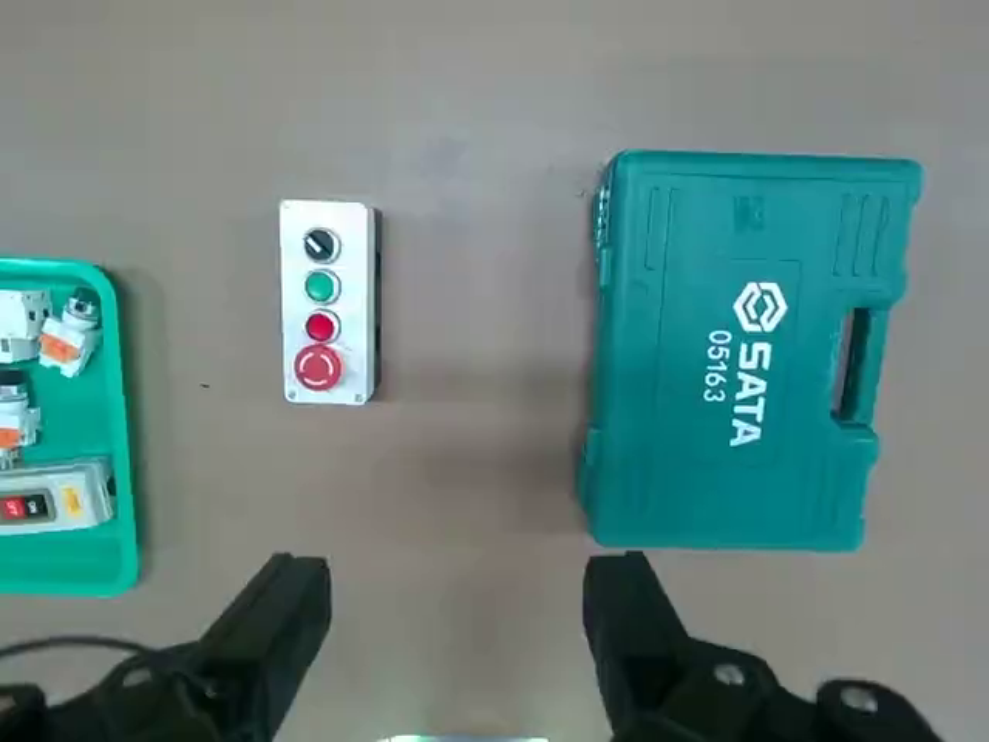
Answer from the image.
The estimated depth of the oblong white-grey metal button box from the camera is 0.495 m.
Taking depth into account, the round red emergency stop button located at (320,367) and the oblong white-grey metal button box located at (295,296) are 0.063 m apart.
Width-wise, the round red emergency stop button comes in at 0.039 m.
